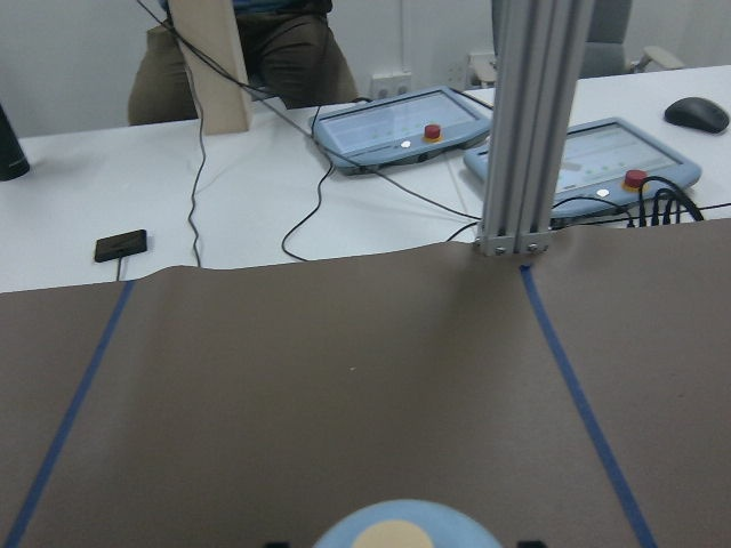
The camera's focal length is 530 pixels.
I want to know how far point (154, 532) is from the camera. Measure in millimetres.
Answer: 341 millimetres
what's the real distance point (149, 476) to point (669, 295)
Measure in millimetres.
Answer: 453 millimetres
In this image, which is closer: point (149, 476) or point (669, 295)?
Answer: point (149, 476)
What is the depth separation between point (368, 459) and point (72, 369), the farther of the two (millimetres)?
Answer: 85 millimetres
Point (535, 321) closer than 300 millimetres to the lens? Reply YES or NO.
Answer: NO
